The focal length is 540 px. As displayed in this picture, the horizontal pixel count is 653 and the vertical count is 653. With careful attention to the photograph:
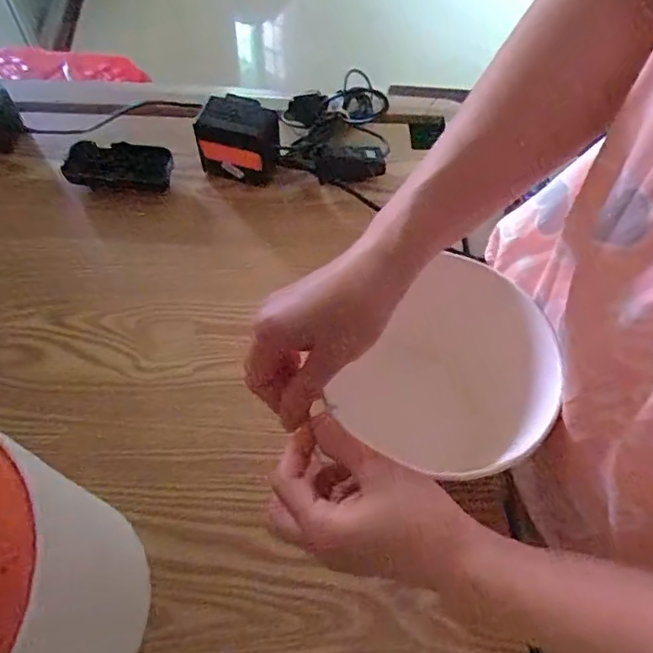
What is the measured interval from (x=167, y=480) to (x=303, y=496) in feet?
0.617

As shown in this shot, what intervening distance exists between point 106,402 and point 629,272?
0.408 metres

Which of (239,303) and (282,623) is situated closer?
(282,623)

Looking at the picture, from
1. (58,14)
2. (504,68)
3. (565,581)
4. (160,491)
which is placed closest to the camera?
(565,581)

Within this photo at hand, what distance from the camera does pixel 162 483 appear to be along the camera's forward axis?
1.432 feet

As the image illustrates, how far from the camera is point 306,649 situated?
0.385 meters

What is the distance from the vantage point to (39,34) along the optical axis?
7.209 feet

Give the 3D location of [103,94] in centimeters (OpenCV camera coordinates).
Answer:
(-28.2, -29.3, 68.0)

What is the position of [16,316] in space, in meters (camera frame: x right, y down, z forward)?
(-0.293, -0.009, 0.507)

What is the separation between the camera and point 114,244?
547 millimetres

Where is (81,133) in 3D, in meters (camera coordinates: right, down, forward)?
(-0.272, -0.214, 0.596)

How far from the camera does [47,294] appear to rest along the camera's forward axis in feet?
1.706

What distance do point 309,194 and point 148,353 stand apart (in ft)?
0.795

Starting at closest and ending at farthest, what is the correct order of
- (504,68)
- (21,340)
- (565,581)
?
(565,581) → (504,68) → (21,340)

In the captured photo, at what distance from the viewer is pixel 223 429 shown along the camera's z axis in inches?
18.23

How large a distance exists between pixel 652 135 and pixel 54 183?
0.564m

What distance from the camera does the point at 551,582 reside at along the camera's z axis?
0.861 ft

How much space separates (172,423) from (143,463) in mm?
40

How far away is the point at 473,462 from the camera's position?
1.597 feet

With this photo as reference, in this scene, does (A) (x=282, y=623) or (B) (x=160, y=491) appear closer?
(A) (x=282, y=623)

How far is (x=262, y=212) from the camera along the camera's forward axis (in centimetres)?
58.0

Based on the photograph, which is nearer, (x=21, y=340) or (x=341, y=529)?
(x=341, y=529)

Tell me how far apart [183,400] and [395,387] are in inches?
7.48
